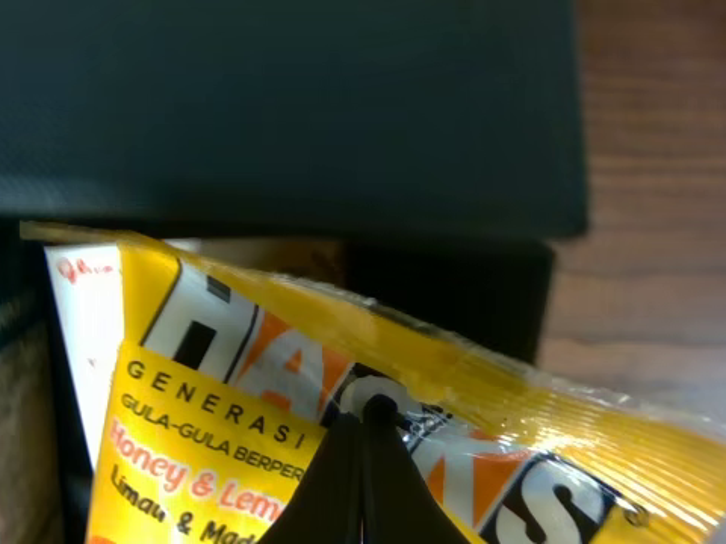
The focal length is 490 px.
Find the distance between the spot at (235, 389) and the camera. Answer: 4.2 inches.
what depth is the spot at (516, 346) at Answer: 3.8 inches.
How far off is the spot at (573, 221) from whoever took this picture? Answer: 3.1 inches.
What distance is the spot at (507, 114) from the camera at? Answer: 3.1 inches.
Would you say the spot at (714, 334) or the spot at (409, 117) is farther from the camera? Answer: The spot at (714, 334).
